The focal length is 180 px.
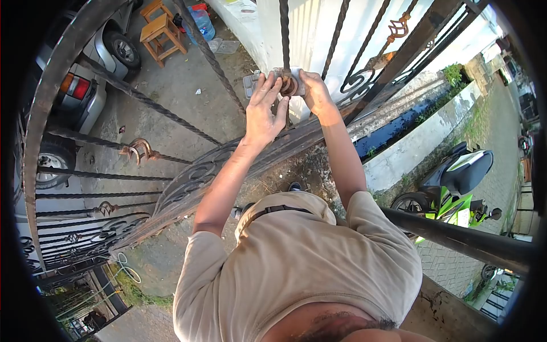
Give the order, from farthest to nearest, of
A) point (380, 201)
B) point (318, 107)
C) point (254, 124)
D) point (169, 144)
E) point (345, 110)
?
point (380, 201), point (169, 144), point (345, 110), point (318, 107), point (254, 124)

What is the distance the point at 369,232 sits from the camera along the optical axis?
0.881ft

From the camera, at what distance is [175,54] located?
1346mm

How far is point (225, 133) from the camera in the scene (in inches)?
54.15

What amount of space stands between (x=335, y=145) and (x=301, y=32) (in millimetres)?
403

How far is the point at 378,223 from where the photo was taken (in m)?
0.274

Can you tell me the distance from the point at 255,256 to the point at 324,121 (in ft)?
1.081

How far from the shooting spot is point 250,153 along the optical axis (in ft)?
1.146

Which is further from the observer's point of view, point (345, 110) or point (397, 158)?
point (397, 158)

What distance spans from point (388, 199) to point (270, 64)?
1.673 m

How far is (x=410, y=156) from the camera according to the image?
157.4cm

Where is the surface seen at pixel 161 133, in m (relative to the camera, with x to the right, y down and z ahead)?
(-1.093, -0.348, 1.320)

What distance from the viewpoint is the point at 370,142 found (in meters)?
2.046

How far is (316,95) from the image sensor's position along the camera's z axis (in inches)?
13.87

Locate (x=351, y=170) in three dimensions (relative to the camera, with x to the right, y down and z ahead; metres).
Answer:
(0.173, -0.003, 0.392)

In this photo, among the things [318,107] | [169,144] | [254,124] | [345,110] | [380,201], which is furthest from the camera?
[380,201]

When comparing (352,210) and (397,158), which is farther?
(397,158)

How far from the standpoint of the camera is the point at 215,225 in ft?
1.156

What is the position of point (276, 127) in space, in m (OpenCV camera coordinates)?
(-0.006, -0.086, 0.337)

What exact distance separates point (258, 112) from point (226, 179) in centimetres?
15.1

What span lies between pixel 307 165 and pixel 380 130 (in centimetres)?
134.0

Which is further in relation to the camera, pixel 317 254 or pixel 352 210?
pixel 352 210

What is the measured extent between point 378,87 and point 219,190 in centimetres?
58.4
